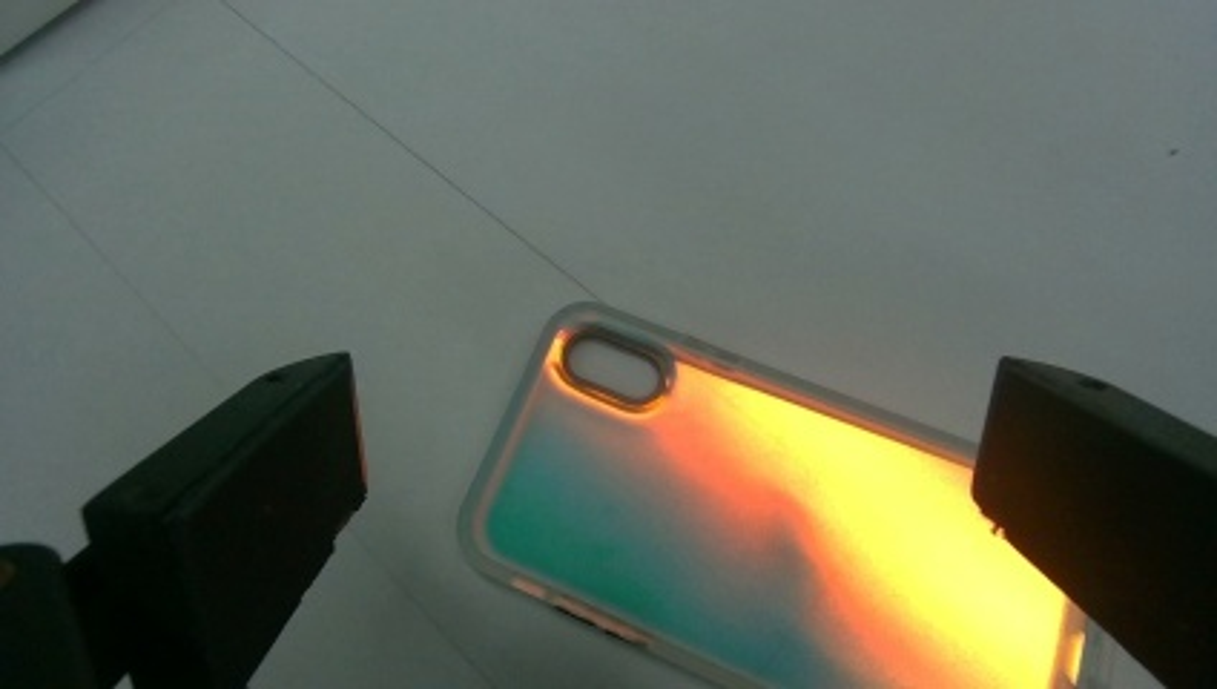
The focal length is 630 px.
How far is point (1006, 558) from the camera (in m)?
0.15
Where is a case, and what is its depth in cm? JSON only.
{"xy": [776, 529], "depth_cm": 15.7}
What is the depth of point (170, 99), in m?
0.22
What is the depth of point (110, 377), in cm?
18.9
